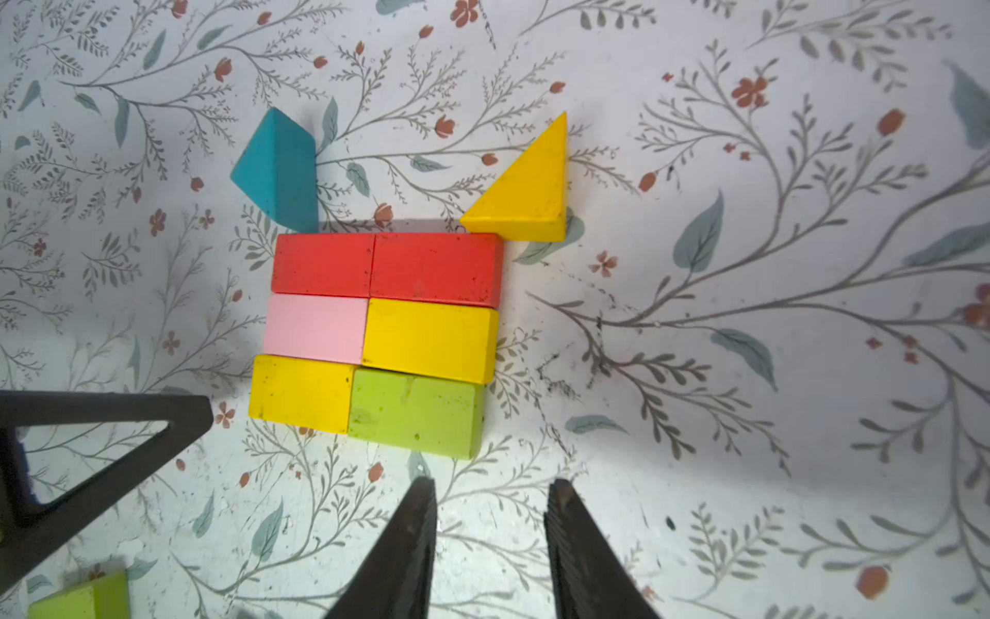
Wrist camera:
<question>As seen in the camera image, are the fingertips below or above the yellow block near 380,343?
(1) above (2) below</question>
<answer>2</answer>
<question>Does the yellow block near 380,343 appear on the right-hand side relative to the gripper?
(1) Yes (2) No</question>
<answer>2</answer>
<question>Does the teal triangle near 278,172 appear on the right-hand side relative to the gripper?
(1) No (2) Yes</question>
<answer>1</answer>
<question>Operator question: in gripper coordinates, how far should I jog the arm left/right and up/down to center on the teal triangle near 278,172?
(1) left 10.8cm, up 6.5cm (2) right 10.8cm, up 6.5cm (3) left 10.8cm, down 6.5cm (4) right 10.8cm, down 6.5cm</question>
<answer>1</answer>
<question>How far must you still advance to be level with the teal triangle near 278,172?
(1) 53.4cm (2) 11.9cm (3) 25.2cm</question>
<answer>2</answer>
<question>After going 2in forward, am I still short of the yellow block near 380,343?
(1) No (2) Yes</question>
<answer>2</answer>
